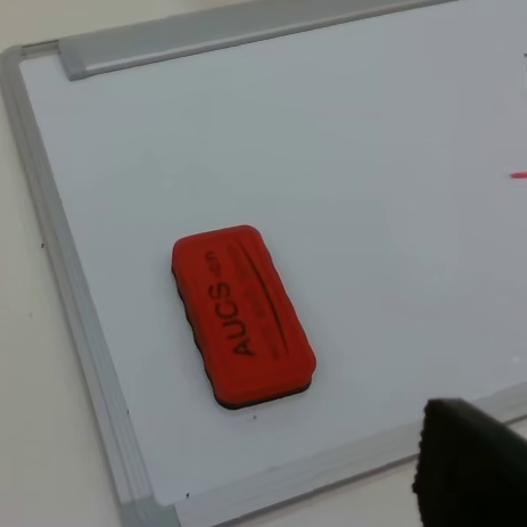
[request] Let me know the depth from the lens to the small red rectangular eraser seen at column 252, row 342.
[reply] 13.4 inches
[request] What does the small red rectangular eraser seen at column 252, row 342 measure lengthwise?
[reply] 3.7 inches
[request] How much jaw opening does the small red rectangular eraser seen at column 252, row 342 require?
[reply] 2.0 inches
